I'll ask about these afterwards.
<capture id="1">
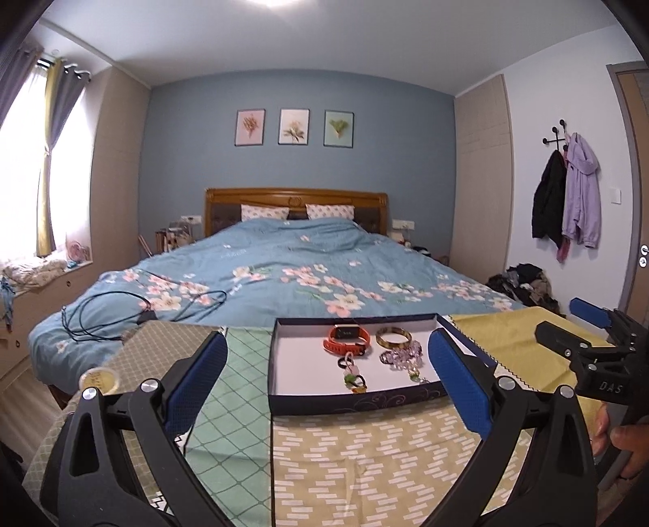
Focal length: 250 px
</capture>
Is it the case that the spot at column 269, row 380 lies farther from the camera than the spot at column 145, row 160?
No
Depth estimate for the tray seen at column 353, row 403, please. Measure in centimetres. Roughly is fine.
About 24 cm
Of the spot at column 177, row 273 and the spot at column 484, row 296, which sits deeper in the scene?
The spot at column 177, row 273
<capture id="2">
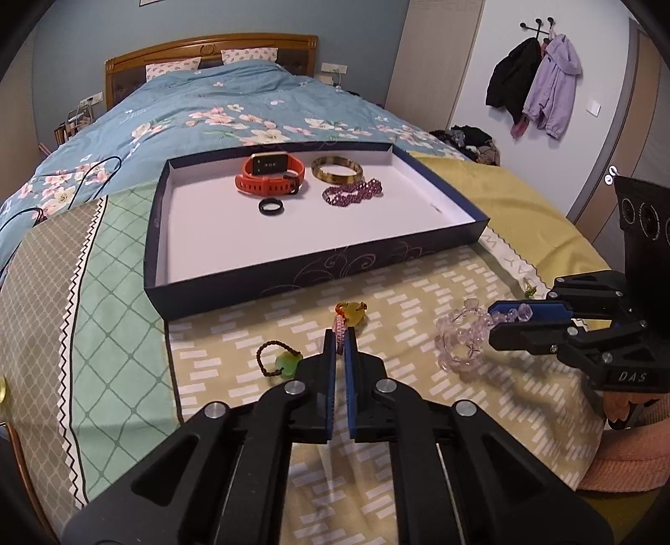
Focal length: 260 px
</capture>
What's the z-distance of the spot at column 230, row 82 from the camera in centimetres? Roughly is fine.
About 121 cm
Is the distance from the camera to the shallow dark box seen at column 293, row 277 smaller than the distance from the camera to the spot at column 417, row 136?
Yes
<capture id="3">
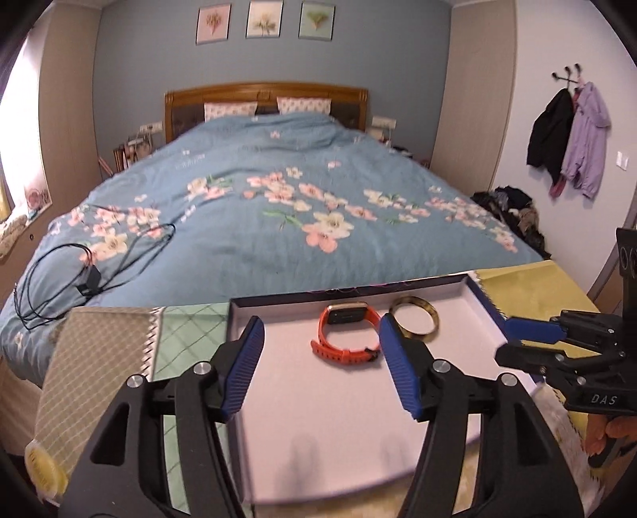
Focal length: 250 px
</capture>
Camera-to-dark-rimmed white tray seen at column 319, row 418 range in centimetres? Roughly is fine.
About 17 cm
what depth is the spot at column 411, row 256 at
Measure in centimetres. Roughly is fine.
About 49 cm
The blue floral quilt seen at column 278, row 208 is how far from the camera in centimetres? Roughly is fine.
About 53 cm
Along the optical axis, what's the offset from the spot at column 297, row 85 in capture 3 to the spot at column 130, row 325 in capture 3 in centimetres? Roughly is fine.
About -149 cm
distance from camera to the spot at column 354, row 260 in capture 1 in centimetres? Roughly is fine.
About 138 cm
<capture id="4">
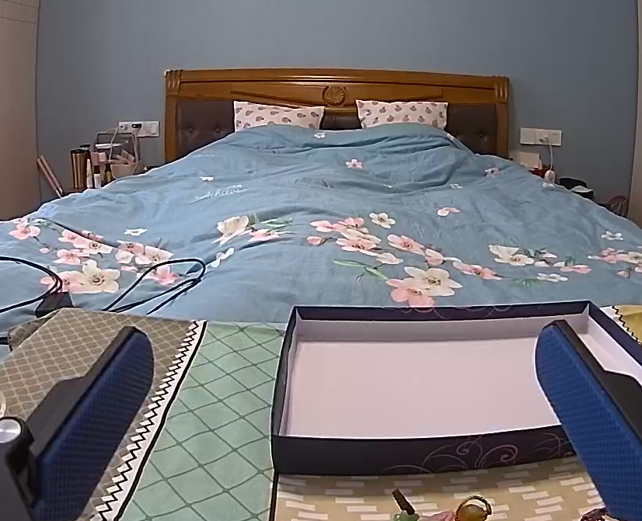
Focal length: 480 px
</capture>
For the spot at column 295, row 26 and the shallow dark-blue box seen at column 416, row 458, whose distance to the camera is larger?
The spot at column 295, row 26
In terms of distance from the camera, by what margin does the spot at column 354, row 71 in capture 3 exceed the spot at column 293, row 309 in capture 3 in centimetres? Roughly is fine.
About 150 cm
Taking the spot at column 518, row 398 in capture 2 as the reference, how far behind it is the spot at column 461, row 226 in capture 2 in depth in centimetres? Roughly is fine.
About 8 cm
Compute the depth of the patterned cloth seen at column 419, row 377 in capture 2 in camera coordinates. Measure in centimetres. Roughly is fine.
About 14 cm
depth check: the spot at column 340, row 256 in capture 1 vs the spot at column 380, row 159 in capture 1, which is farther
The spot at column 380, row 159 in capture 1
